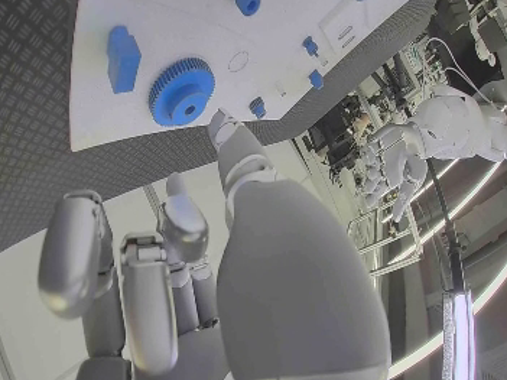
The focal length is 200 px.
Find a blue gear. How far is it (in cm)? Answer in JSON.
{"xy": [181, 94], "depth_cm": 13.5}
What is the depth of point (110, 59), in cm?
8.2
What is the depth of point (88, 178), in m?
0.176
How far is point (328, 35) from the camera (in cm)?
18.9
